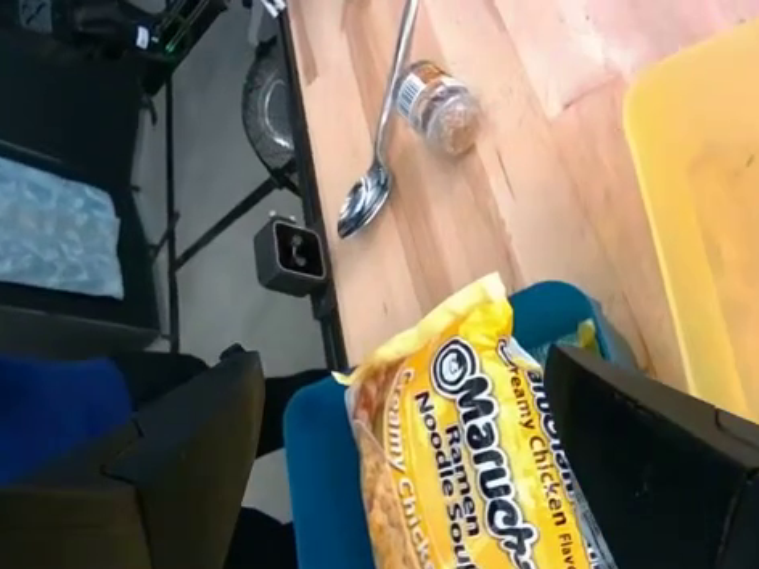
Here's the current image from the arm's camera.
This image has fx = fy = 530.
Input: A robot ignoring depth compares the image sizes of the spoon near 367,193 and the yellow ramen noodle packet near 463,468. Would it overestimate or underestimate the true size of the yellow ramen noodle packet near 463,468 relative to the spoon near 367,193?
[a] underestimate [b] overestimate
Output: [b]
Input: If a lamp at the camera lit two equally pale objects, which would get more light, the spoon near 367,193 or the yellow ramen noodle packet near 463,468?
[a] the yellow ramen noodle packet [b] the spoon
Output: [a]
